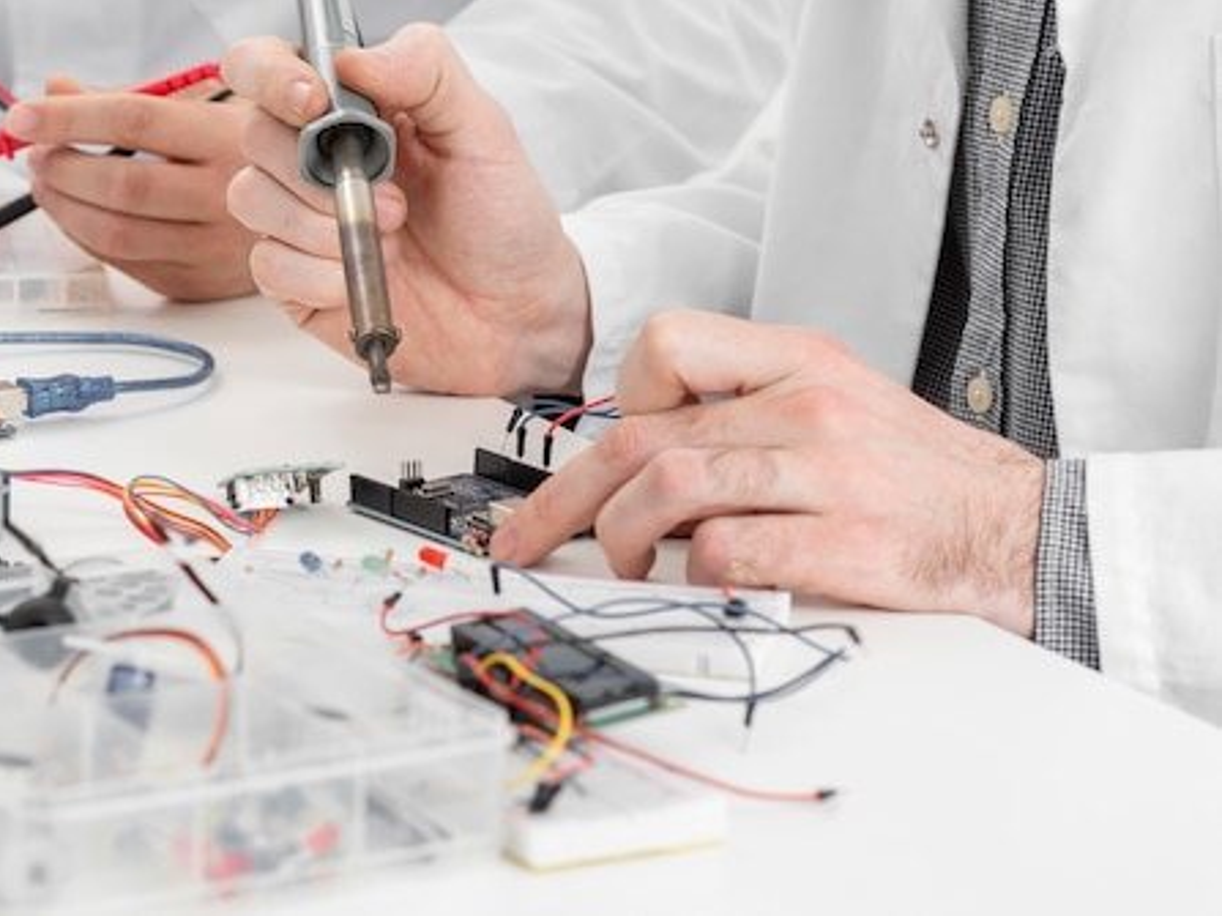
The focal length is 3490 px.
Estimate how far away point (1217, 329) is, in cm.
138.1
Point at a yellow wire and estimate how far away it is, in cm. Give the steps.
Pixel: (553, 698)
Endpoints: (512, 654), (553, 764)
Size in pixels = √((553 − 512)² + (764 − 654)²) = 117 px
Real size ≈ 3.4 cm
Depth = focal length × real size / size in pixels = 3490 × 3.4 / 117 = 101.4 cm
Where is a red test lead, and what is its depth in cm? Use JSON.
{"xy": [15, 143], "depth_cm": 159.2}
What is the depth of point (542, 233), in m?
1.45
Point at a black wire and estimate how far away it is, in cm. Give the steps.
Pixel: (717, 624)
Endpoints: (493, 578), (843, 660)
Size in pixels = √((843 − 493)² + (660 − 578)²) = 359 px
Real size ≈ 11.5 cm
Depth = focal length × real size / size in pixels = 3490 × 11.5 / 359 = 111.8 cm
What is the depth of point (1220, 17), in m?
1.36
